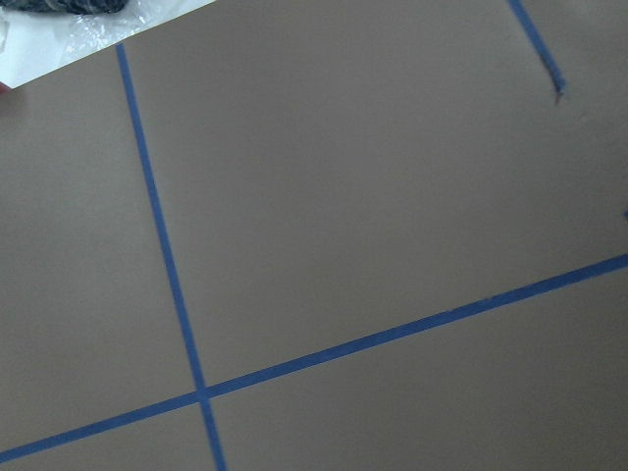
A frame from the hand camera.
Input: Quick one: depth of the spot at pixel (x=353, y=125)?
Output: From the viewpoint of this photo, the spot at pixel (x=353, y=125) is 0.441m away.
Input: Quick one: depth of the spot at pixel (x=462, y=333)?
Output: From the viewpoint of this photo, the spot at pixel (x=462, y=333) is 0.382m away.
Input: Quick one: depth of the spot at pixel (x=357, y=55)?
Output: From the viewpoint of this photo, the spot at pixel (x=357, y=55) is 0.455m away.
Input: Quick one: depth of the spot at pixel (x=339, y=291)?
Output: From the viewpoint of this photo, the spot at pixel (x=339, y=291) is 0.410m away.
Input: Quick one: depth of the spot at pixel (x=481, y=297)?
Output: From the viewpoint of this photo, the spot at pixel (x=481, y=297) is 0.385m away.
